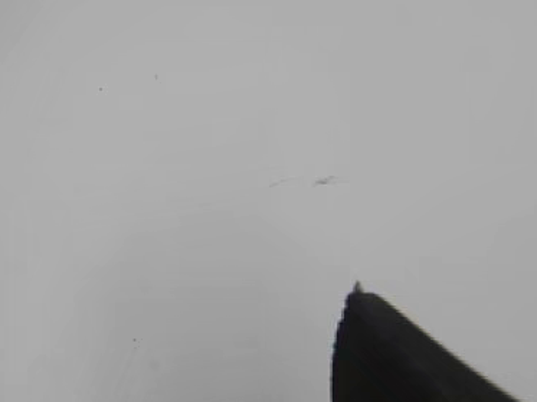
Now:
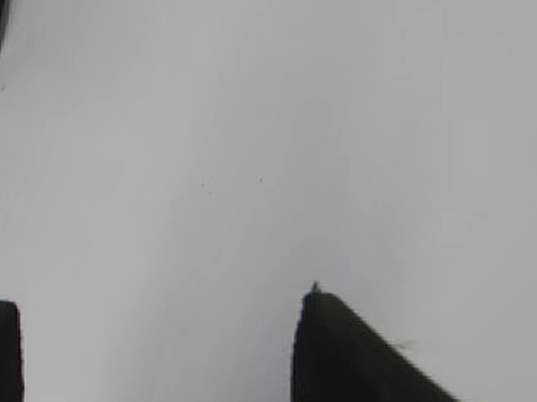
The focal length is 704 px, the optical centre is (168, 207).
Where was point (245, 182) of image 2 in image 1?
[141, 77]
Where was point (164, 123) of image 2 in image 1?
[53, 44]
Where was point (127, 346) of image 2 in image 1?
[53, 232]
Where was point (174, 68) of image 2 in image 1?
[54, 2]
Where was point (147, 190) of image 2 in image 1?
[47, 99]
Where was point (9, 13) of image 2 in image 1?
out of view
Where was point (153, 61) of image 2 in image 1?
[32, 0]
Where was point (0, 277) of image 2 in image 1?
out of view
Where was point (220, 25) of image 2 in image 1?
out of view
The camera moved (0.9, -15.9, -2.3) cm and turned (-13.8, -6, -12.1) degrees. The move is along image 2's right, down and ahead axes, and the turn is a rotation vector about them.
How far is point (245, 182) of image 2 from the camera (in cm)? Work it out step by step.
Match in image 1: (141, 77)
Lens distortion: small
Without the rotation = (141, 77) rotated by (13.8, 6, 12.1) degrees = (265, -105)
Disparity in y = -105 - 182 = -287 px
Pixels from centre = -105 - 207 = -312 px
Depth = (focal length · move down - pixels from centre · move ahead) / disparity = (704 · (-15.9) - (-312) · (-2.3)) / (-287) = (-11193.6 - 717.6) / (-287) = -11911.2 / (-287) = 41.5 cm
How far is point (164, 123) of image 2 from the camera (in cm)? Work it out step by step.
Match in image 1: (53, 44)
Lens distortion: small
Without the rotation = (53, 44) rotated by (13.8, 6, 12.1) degrees = (179, -161)
Disparity in y = -161 - 123 = -284 px
Pixels from centre = -161 - 207 = -368 px
Depth = (focal length · move down - pixels from centre · move ahead) / disparity = (704 · (-15.9) - (-368) · (-2.3)) / (-284) = (-11193.6 - 846.4) / (-284) = -12040 / (-284) = 42.4 cm
